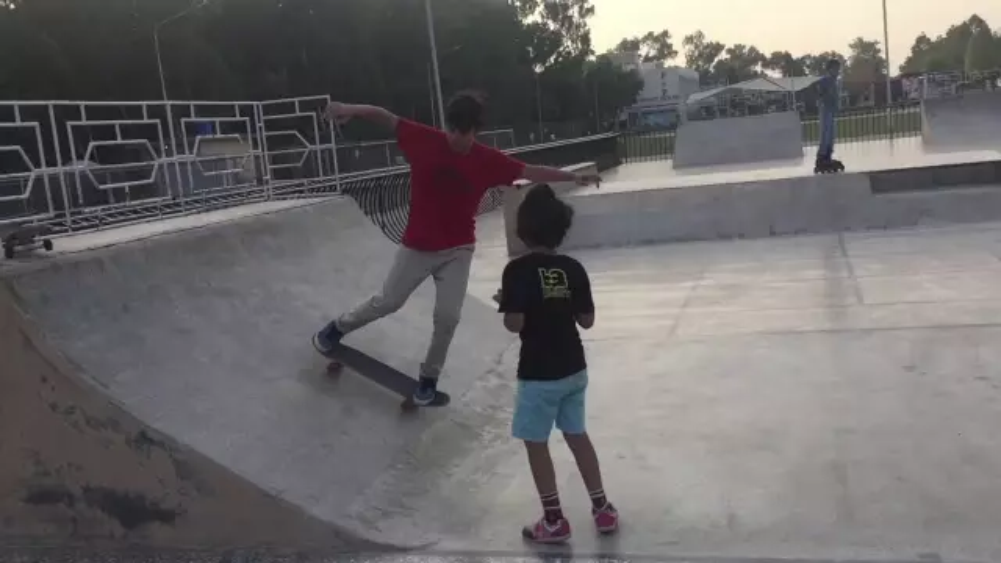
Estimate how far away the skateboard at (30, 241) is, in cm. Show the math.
Opposite edges: (2, 247), (50, 238)
Physical span ≈ 26.3 cm
Apparent span = √((50 - 2)² + (247 - 238)²) = 49 px
Focal length ≈ 900 px
Depth = focal length · physical span / apparent span = 900 · 26.3 / 49 = 483.1 cm
